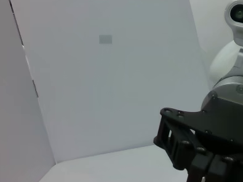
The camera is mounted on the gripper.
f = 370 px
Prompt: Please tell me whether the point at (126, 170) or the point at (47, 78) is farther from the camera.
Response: point at (47, 78)

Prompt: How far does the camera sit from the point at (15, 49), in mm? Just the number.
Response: 885

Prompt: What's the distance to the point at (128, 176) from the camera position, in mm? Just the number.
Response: 746

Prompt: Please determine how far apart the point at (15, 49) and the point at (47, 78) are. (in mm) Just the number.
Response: 103

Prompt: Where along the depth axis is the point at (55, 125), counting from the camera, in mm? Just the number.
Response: 945

